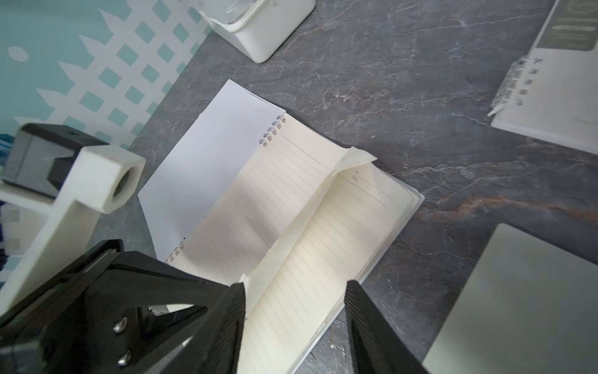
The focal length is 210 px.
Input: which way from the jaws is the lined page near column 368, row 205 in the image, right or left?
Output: right
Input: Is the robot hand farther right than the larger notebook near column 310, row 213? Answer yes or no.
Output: no
